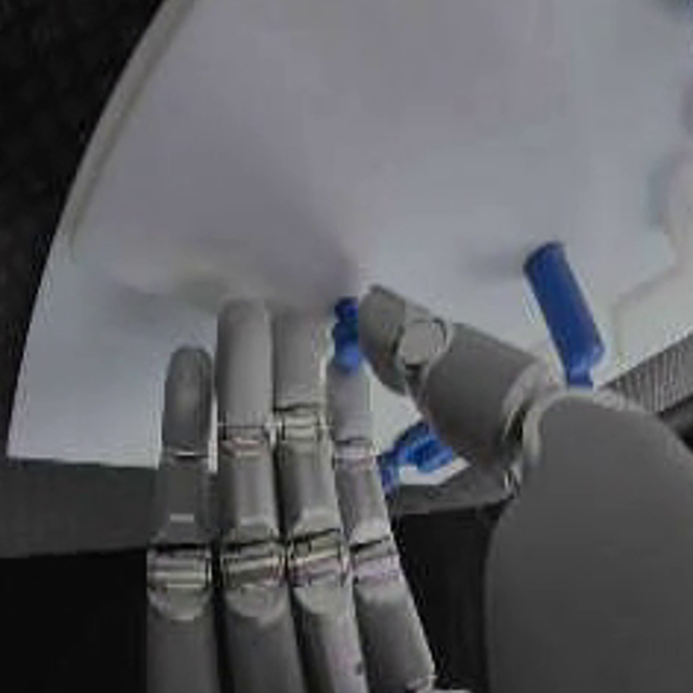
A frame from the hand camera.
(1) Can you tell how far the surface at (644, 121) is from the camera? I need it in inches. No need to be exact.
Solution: 4 inches
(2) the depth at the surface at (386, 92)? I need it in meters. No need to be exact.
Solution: 0.08 meters
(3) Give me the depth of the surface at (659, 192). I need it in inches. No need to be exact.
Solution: 5 inches
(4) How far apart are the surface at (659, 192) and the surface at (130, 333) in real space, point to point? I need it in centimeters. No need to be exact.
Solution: 19 centimeters
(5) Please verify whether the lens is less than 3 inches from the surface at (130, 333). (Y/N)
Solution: N
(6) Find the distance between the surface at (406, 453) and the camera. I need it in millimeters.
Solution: 265 millimeters
